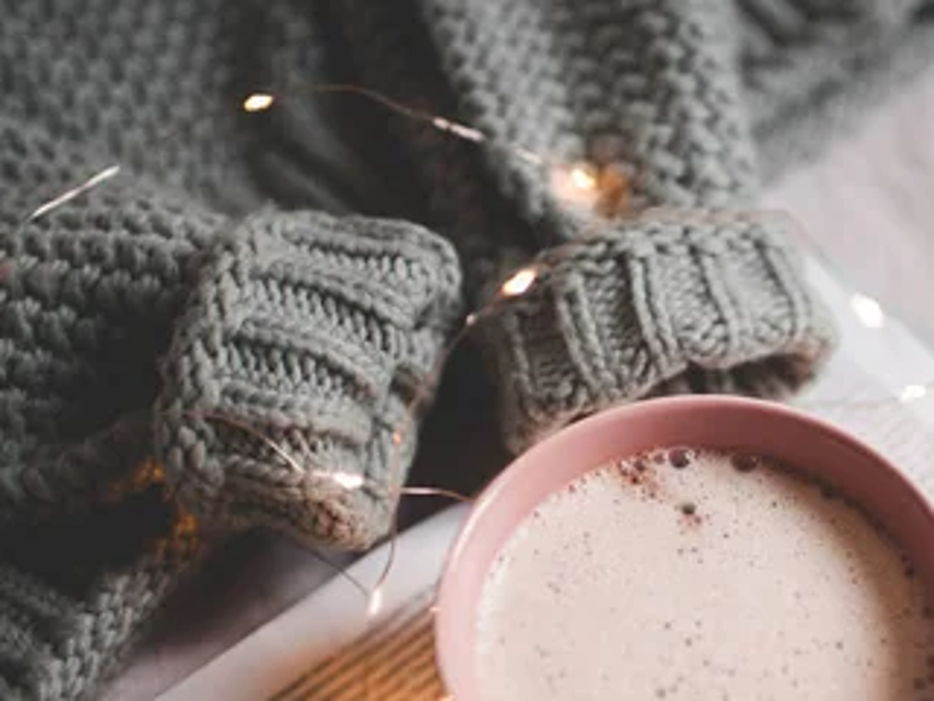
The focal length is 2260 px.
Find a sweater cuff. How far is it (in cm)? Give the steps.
Location: (652, 322)
Edges: (485, 357), (809, 290)
Span in pixels = sqrt((809 - 485)**2 + (357 - 290)**2) = 331 px
True span ~ 7.8 cm
Distance from the camera = focal length * true span / span in pixels = 2260 * 7.8 / 331 = 53.3 cm
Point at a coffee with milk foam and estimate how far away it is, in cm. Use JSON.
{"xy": [701, 655], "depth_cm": 47.8}
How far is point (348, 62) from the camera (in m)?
0.600
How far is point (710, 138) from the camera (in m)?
0.568
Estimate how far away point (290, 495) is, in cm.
50.2
